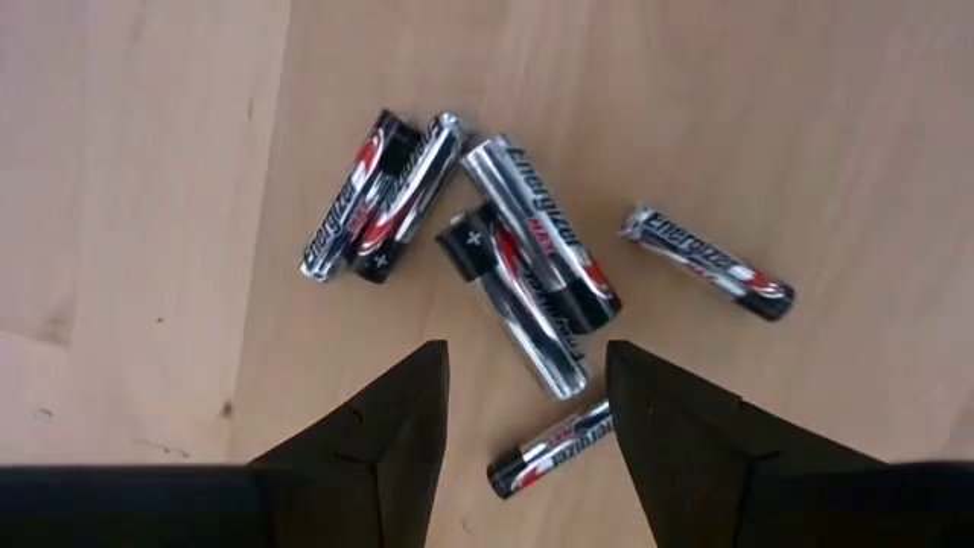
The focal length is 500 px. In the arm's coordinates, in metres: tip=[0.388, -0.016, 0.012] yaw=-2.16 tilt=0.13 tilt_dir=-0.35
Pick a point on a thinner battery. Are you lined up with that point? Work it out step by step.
Thinner battery: pixel (478, 244)
Where the gripper would land: (535, 356)
Error right in the picture: about -0.013 m
Error up in the picture: about 0.026 m
Picture right, in the arm's axes = (cos(yaw), sin(yaw)) = (cos(-2.16), sin(-2.16)) = (-0.556, -0.831)
Picture up, in the arm's axes = (-sin(yaw), cos(yaw)) = (0.831, -0.556)
Move = error right * picture right + error up * picture up = -0.013 * (-0.556, -0.831) + 0.026 * (0.831, -0.556) = (0.029, -0.004) m
Target = tip + move = (0.388, -0.016) + (0.029, -0.004) = (0.417, -0.020) m
Distance to move = sqrt(0.029^2 + (-0.004)^2) = 0.029 m
Lined up (within 0.02 m)? 0.029 >= 0.02, so no
